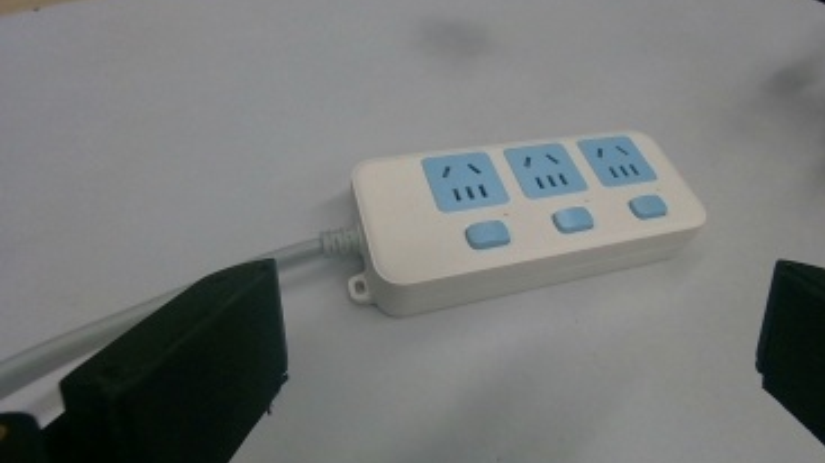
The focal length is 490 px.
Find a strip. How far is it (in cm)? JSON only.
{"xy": [529, 212], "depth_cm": 22.4}
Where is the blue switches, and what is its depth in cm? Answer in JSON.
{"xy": [574, 223], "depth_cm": 22.1}
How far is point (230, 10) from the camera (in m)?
0.333
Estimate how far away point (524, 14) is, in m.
0.391
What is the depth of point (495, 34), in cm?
36.6
